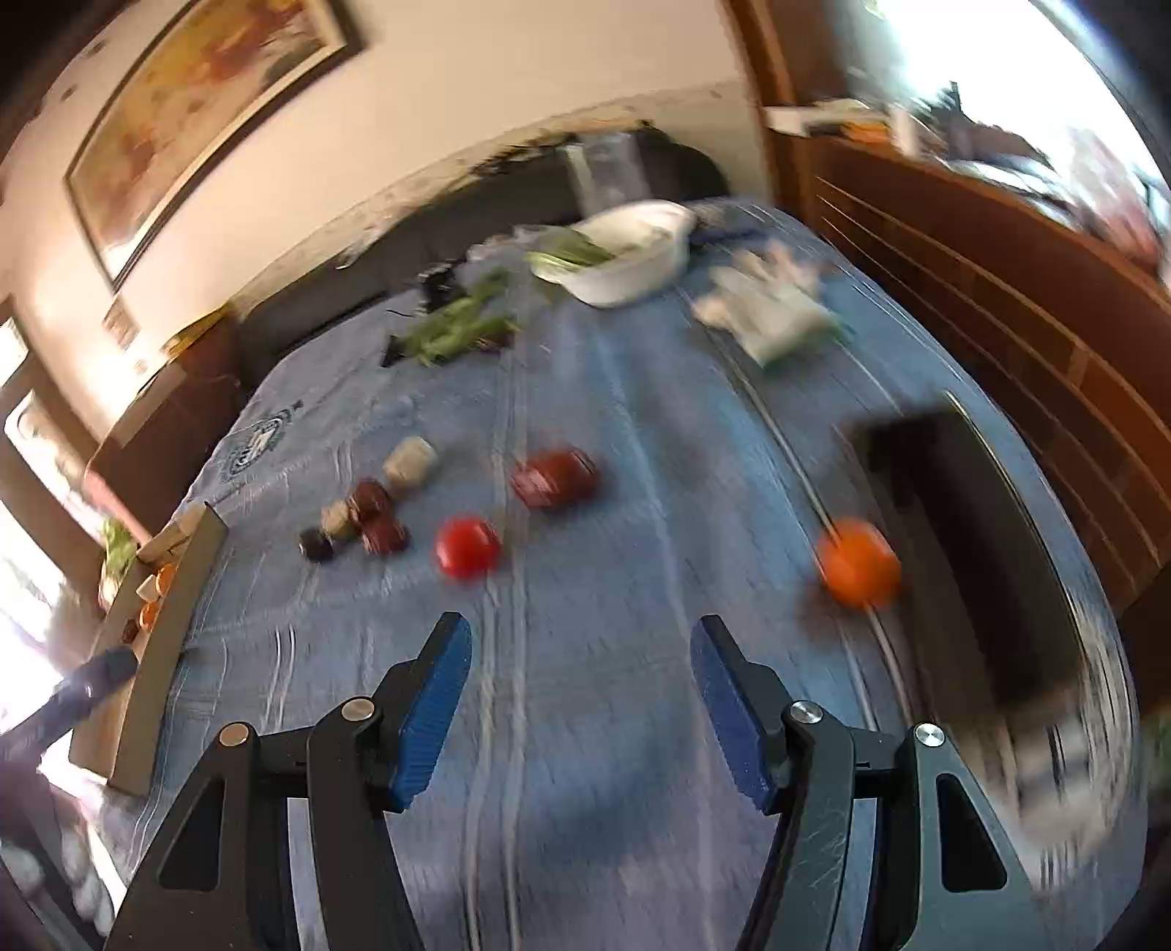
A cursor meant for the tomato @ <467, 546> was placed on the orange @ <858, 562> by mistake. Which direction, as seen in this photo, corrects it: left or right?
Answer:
left
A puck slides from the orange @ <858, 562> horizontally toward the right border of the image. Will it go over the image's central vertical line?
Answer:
no
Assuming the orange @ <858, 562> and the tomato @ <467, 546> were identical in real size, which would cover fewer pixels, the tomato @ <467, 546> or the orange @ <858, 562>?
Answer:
the tomato
